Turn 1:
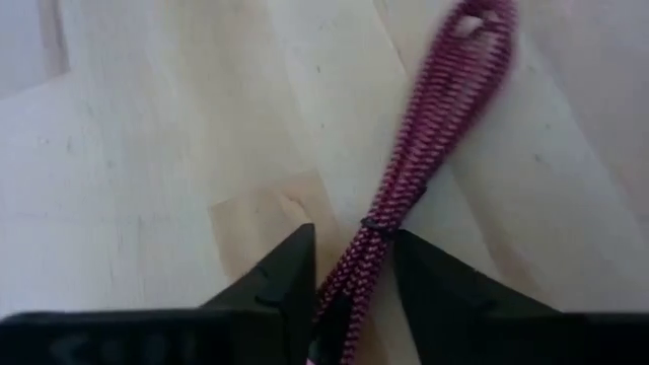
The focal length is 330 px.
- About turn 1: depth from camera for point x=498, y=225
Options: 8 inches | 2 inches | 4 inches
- 4 inches
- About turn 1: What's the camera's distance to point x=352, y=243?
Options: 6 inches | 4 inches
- 4 inches
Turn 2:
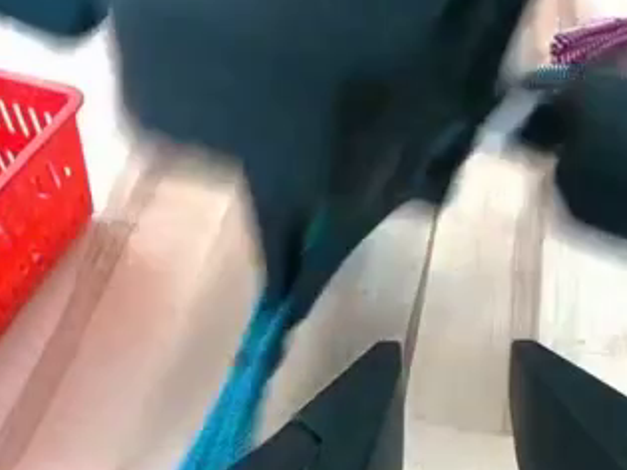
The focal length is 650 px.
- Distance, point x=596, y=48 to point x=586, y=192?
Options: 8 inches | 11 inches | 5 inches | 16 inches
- 8 inches
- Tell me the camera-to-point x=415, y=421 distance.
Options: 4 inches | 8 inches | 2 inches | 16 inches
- 8 inches
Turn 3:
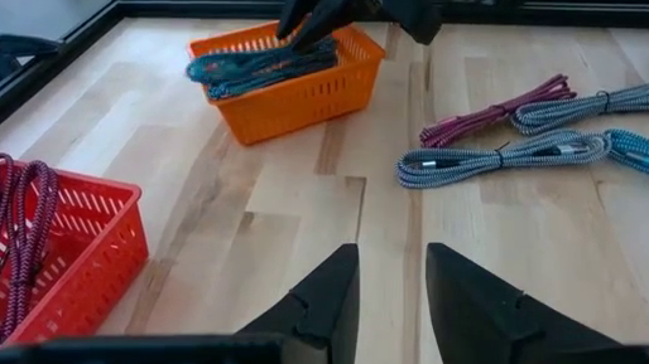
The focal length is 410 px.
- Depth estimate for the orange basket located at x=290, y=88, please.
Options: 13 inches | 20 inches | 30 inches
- 13 inches
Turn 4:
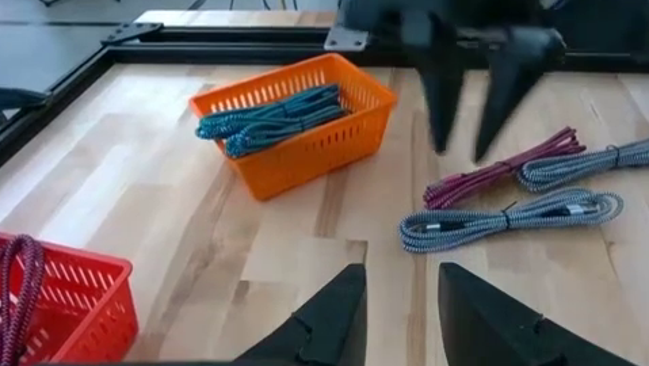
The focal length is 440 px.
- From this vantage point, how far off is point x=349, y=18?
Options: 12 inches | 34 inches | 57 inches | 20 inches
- 12 inches
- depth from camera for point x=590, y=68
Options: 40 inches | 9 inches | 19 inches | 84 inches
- 19 inches
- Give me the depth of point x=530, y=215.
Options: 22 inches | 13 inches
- 13 inches
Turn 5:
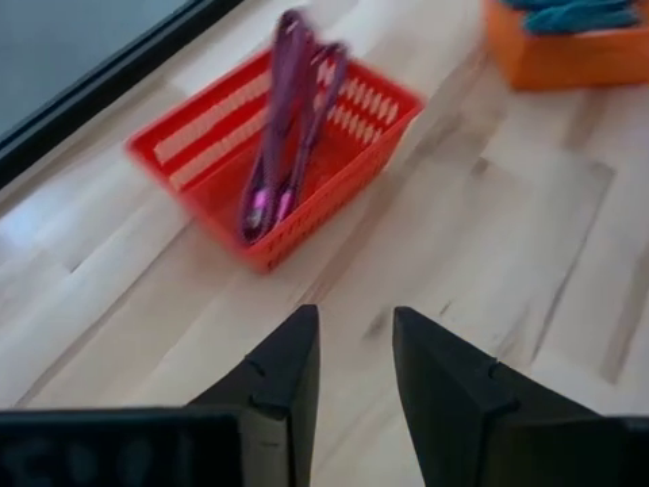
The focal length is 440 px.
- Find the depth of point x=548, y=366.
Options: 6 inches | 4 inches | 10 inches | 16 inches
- 10 inches
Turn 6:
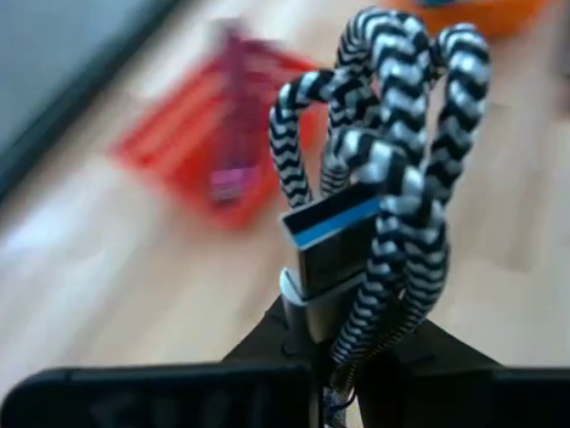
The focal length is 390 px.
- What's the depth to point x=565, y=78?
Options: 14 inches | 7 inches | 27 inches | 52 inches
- 14 inches
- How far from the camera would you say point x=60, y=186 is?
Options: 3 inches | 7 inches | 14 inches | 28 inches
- 14 inches
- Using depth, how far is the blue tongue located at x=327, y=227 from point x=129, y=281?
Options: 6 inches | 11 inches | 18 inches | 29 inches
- 11 inches
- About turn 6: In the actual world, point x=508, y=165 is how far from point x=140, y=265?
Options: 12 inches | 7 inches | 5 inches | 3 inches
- 12 inches
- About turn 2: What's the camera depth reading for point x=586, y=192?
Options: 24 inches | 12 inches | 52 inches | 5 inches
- 5 inches
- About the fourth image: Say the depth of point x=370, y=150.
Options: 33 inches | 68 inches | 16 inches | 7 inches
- 16 inches
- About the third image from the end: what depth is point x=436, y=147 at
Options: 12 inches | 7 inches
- 12 inches
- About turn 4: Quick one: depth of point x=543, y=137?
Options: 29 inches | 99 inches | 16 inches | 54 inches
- 16 inches
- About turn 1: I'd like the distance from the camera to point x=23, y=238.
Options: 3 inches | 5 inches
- 5 inches
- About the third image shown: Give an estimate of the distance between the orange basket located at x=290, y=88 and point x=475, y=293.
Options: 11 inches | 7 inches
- 11 inches
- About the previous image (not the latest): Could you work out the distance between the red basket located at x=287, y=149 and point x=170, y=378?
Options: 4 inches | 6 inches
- 6 inches
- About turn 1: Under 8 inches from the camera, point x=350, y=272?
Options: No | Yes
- Yes
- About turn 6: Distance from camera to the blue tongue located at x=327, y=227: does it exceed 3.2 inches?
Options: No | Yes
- No
